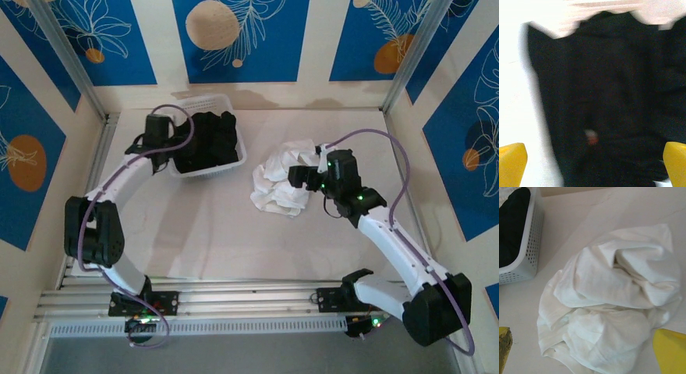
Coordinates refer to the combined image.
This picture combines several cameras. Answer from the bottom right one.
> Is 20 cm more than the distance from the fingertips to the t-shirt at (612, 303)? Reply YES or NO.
YES
